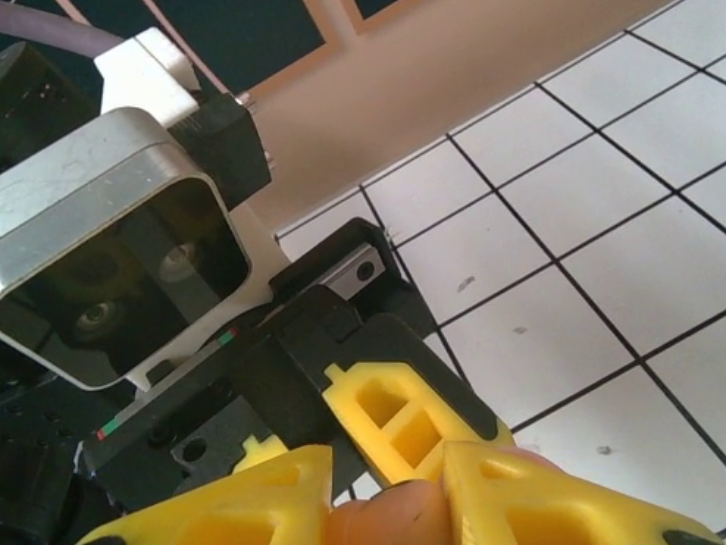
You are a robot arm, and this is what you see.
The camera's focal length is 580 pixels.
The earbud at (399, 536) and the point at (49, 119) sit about 153mm from each other.
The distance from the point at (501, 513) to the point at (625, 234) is 389mm.
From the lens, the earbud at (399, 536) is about 81mm away.
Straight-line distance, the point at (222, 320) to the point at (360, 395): 48mm.
